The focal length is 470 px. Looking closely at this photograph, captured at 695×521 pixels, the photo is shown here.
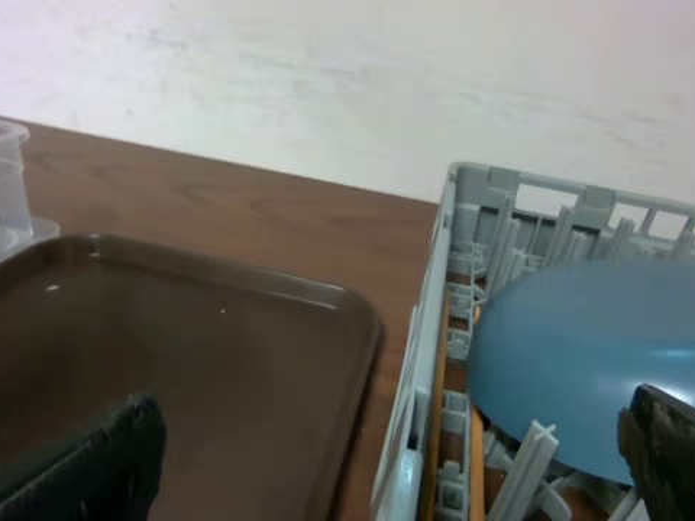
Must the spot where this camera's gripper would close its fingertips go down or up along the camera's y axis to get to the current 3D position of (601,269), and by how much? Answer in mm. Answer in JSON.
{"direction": "up", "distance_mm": 28}

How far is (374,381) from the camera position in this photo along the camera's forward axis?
0.33m

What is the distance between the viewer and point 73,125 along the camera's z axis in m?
0.69

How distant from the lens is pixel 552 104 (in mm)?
516

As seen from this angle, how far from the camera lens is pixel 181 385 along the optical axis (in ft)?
1.02

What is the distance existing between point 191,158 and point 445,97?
1.119 feet

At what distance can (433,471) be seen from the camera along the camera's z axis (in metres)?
0.24

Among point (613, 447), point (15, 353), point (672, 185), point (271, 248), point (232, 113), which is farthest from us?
point (232, 113)

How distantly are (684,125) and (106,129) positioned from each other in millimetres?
732

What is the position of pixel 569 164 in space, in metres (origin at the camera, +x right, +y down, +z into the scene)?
(0.266, -0.115, 0.540)

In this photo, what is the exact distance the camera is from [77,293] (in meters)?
0.38

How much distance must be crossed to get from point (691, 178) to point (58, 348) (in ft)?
2.10

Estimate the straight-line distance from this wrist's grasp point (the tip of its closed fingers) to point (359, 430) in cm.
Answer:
21.2

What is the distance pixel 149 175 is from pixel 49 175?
0.10 m

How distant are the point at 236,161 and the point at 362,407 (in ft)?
1.44

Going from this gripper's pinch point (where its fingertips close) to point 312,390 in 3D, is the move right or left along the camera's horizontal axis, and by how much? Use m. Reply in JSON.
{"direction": "left", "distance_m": 0.031}

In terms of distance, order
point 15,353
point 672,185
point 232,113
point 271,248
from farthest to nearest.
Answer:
point 232,113, point 672,185, point 271,248, point 15,353

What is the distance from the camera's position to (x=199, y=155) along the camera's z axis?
0.66 meters

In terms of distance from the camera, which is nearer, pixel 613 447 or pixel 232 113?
pixel 613 447

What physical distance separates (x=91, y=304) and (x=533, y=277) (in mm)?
323

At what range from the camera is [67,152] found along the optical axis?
0.62 meters

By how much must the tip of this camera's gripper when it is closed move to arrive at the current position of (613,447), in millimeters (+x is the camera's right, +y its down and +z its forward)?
(106, 46, 97)

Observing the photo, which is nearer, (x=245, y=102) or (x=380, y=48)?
(x=380, y=48)

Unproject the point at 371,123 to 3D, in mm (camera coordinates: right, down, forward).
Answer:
(31, -169, 578)

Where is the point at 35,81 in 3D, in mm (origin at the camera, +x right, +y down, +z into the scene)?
(-422, -243, 667)

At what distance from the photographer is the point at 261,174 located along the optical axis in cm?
62.6

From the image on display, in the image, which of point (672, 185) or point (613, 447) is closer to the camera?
point (613, 447)
